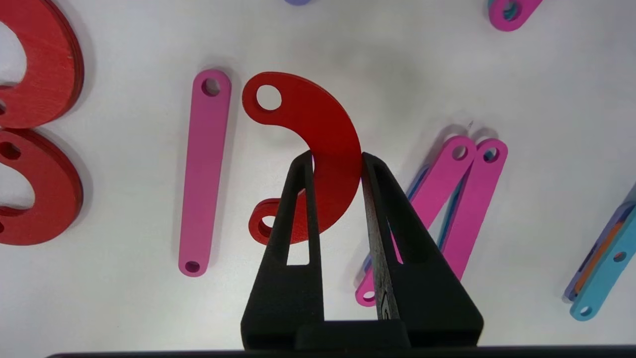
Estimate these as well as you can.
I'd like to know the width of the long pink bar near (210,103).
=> 0.019 m
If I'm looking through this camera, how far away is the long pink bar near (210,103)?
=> 0.162 m
